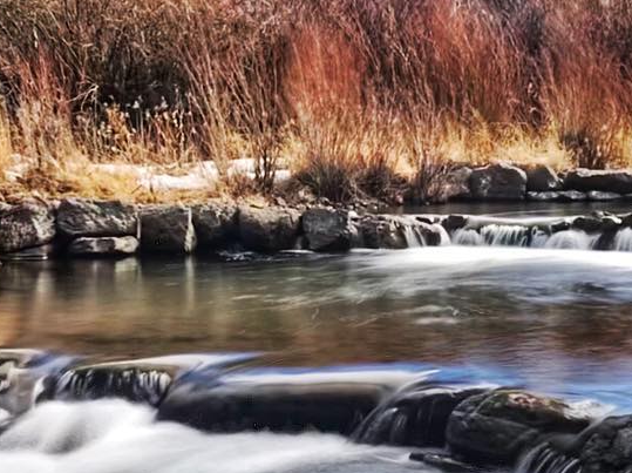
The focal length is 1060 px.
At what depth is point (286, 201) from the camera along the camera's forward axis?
8.18 m

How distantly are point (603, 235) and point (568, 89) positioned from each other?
332 centimetres

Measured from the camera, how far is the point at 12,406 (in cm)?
400

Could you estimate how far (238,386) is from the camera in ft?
12.8

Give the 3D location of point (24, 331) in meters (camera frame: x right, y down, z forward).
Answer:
(-1.33, 0.44, 4.98)

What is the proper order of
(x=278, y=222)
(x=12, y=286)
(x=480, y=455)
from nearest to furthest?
(x=480, y=455) → (x=12, y=286) → (x=278, y=222)

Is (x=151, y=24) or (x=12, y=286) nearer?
(x=12, y=286)

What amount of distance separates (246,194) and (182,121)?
1.10 metres

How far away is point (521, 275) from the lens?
634 centimetres

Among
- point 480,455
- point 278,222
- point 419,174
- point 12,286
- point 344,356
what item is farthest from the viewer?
point 419,174

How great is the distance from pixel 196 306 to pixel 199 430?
1.84m

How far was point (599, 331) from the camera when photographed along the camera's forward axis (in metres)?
4.73

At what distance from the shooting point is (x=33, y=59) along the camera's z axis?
31.3 feet

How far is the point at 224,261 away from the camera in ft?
23.7

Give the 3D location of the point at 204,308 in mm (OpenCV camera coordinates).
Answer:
(-570, 369, 5528)

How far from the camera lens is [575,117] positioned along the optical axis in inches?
403

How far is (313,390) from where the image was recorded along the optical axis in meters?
3.79

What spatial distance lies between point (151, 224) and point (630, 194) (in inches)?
174

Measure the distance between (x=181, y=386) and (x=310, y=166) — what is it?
4551mm

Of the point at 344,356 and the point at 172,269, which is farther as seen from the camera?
the point at 172,269

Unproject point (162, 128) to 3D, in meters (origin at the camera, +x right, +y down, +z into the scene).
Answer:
(-1.25, -0.88, 8.83)

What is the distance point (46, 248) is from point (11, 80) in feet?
7.59

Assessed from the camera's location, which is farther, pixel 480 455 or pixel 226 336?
pixel 226 336
